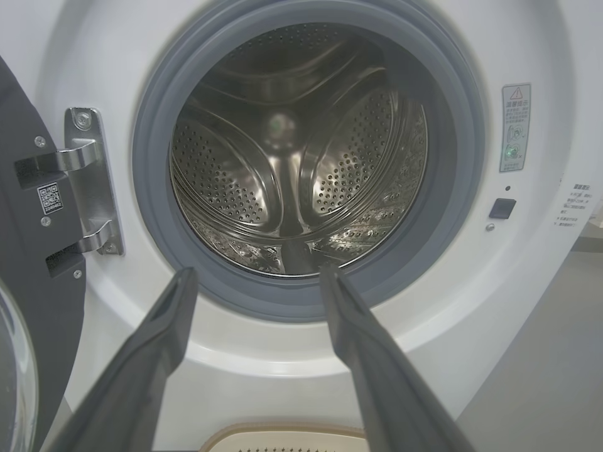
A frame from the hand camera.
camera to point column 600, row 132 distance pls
11.1in.
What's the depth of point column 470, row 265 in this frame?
14.4in.
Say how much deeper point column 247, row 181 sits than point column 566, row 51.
14.4in.
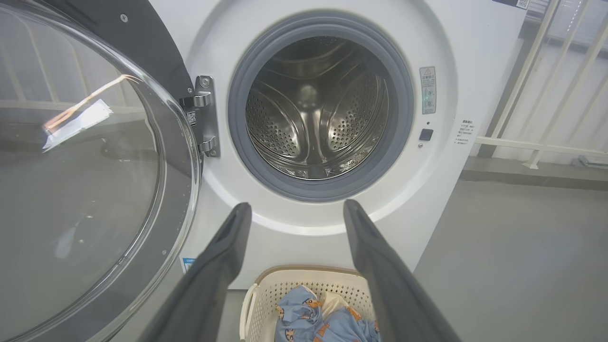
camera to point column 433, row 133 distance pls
17.1in.
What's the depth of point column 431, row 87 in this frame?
15.5in.
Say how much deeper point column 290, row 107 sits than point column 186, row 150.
16.6in.
